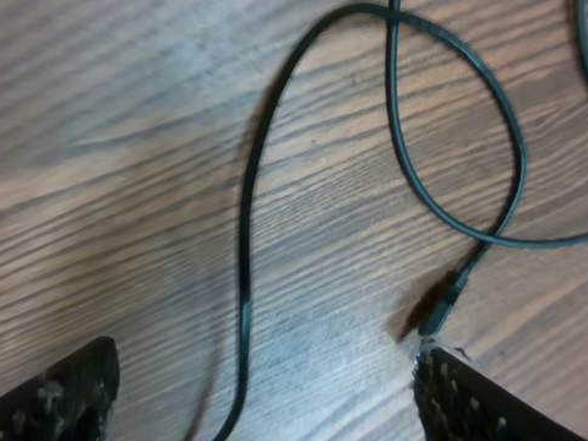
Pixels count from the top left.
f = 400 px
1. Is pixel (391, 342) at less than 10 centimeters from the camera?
no
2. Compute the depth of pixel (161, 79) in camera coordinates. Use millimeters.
156 millimeters.
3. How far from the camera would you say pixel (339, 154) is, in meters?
Depth: 0.178 meters.
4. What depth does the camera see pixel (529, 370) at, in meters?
Its depth is about 0.223 meters.
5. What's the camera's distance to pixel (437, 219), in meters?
Pixel (437, 219) sits about 0.194 meters away.
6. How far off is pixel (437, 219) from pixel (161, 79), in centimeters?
My estimate is 13.9 centimeters.
